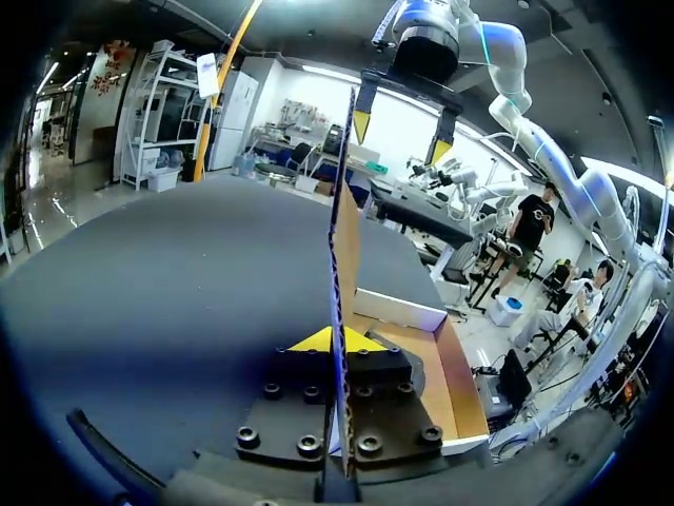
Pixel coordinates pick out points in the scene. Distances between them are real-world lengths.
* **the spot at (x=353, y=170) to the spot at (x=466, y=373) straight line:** 452 centimeters.
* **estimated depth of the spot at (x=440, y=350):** 26 centimeters.
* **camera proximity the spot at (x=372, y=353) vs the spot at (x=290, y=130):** The spot at (x=372, y=353).
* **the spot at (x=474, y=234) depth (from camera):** 172 centimeters.
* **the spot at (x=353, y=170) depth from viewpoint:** 437 centimeters.
